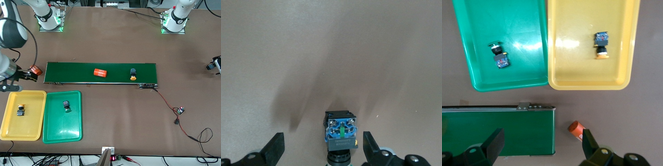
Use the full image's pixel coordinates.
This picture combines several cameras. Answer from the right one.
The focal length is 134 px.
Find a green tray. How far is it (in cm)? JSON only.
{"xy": [484, 28], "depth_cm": 40.4}
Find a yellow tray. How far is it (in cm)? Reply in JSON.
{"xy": [580, 69], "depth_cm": 44.2}
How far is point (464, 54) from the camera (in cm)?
41.6
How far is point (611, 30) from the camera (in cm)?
42.2
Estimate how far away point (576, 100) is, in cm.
46.3
